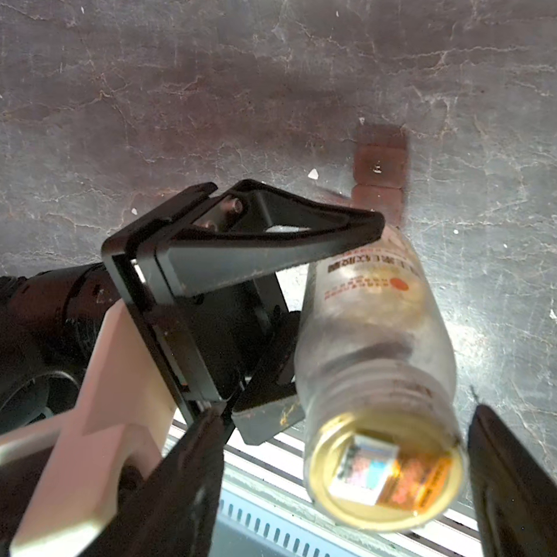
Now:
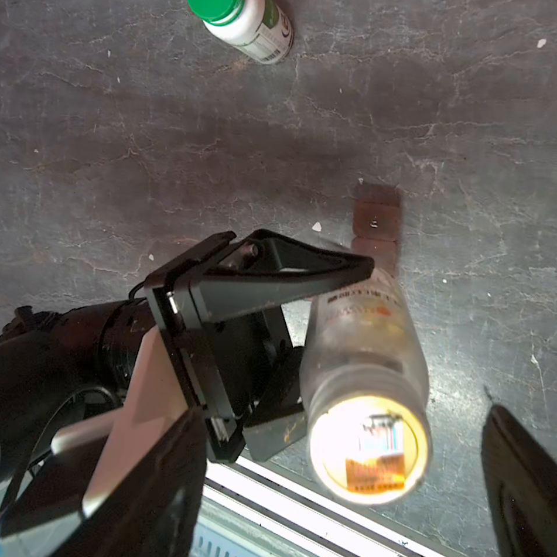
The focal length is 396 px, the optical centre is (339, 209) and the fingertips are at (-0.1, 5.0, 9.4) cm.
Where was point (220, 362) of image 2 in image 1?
[201, 340]
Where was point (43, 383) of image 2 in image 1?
out of view
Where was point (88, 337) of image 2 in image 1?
[49, 308]
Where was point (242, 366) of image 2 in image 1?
[229, 339]
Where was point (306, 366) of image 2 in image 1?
[303, 344]
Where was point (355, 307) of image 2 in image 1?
[363, 278]
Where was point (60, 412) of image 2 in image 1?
[15, 397]
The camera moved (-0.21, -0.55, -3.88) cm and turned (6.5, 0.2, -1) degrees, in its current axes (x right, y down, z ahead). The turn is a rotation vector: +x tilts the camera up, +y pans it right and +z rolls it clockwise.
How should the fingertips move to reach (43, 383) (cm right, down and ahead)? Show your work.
Same point in image 1: out of view, so can't triangulate
Estimated depth ≈ 19.1 cm
Right of the camera ≈ -14.3 cm
Down from the camera ≈ 7.9 cm
Offset = (right, down, depth) - fingertips = (-14.3, 7.9, 19.1) - (-0.1, 5.0, 9.4) = (-14.2, 2.9, 9.7) cm
Between the fingers? no
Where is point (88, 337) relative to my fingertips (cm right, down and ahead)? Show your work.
Same point in image 1: (49, 308)
Lens distortion: small
Corrected for the turn = (49, 308) rotated by (-6.5, -0.2, 1) degrees = (34, 352)
Disparity in x = 34 - 88 = -54 px
Pixels from centre = 34 - 339 = -305 px
Depth = (focal length × move right - pixels from centre × move ahead) / disparity = (396 × (-0.21) - (-305) × (-3.88)) / (-54) = (-83.16 - 1183.4) / (-54) = -1266.56 / (-54) = 23.5 cm
Right of the camera ≈ -14.9 cm
Down from the camera ≈ 7.2 cm
Offset = (right, down, depth) - fingertips = (-14.9, 7.2, 23.5) - (-0.1, 5.0, 9.4) = (-14.8, 2.2, 14.1) cm
Between the fingers? no
